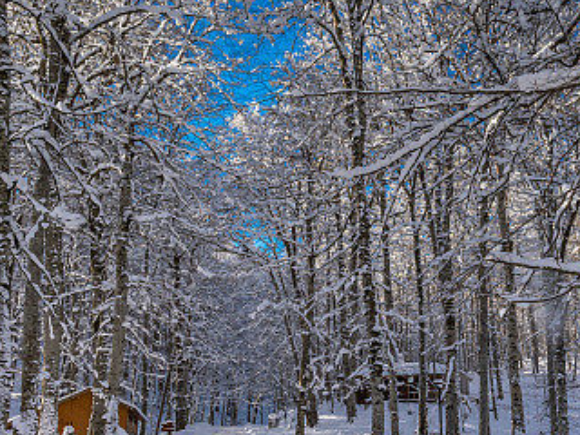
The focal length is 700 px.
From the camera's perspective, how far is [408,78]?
51.6 ft

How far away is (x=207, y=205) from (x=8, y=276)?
4531 millimetres

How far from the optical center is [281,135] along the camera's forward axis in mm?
21012

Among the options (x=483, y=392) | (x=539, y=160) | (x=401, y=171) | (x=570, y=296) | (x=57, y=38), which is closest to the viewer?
(x=401, y=171)

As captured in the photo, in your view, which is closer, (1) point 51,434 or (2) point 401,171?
(2) point 401,171

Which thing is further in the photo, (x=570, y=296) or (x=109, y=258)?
(x=109, y=258)

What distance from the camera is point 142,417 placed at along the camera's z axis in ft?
104

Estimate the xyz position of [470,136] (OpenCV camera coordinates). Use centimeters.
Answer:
(160, -72, 596)

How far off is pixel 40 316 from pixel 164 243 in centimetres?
806

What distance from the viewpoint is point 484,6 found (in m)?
5.58

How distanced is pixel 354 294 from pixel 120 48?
7.51 meters

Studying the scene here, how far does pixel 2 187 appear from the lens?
34.9 ft

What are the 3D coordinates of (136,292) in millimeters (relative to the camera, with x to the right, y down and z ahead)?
(-4042, 1957, 19817)

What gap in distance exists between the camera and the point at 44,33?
43.3 ft

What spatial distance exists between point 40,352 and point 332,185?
989cm

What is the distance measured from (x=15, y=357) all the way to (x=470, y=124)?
35.2 ft

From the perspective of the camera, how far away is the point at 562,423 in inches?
667

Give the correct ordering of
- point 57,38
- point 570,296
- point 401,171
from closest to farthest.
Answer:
point 401,171 → point 570,296 → point 57,38

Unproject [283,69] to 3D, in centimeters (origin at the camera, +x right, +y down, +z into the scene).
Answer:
(-9, -330, 1528)

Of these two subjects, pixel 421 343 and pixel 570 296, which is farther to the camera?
pixel 421 343

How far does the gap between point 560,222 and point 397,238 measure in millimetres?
12725

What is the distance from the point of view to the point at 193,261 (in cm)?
2166

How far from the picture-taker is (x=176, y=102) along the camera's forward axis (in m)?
16.4
